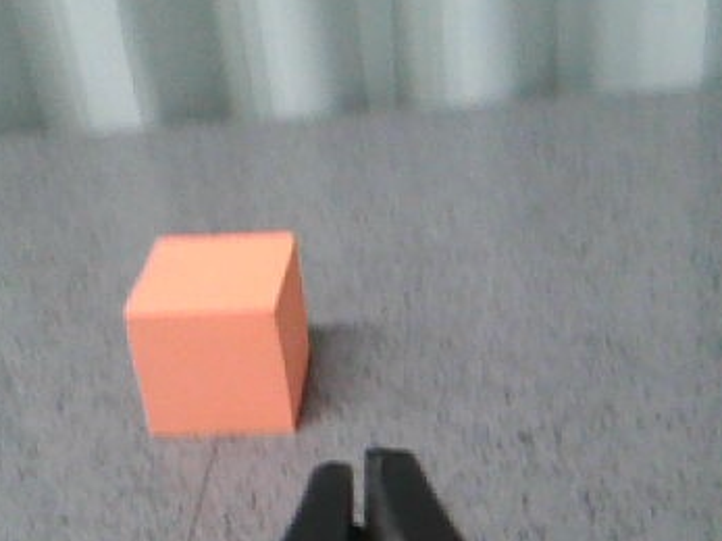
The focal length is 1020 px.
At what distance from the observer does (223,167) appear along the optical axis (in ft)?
2.166

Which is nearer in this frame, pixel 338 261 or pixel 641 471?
pixel 641 471

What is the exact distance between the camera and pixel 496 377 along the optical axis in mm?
438

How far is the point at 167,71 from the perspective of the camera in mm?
726

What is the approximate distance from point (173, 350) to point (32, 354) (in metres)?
0.121

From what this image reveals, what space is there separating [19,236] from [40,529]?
258mm

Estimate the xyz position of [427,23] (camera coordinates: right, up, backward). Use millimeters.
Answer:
(46, 169, -700)

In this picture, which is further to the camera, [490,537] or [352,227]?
[352,227]

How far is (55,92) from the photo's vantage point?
0.751 metres

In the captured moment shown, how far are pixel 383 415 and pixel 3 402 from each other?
6.79 inches

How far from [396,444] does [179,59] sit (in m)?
0.414

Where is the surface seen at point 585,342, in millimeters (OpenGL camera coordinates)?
(99, -32, -454)

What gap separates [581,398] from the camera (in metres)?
0.420

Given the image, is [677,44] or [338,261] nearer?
[338,261]

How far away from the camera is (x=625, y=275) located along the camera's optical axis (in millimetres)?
499

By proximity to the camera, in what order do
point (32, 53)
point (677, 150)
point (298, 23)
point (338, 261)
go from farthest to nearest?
point (32, 53), point (298, 23), point (677, 150), point (338, 261)

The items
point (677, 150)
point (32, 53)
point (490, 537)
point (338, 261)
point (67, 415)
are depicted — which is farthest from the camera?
point (32, 53)

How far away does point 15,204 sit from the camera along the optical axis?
642 millimetres

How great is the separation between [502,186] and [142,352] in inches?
10.56

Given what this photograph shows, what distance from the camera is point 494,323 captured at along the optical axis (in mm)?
474

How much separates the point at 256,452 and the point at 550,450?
0.115 metres

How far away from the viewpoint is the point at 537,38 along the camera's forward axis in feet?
2.319

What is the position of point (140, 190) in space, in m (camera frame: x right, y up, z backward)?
(-0.139, 0.051, -0.643)
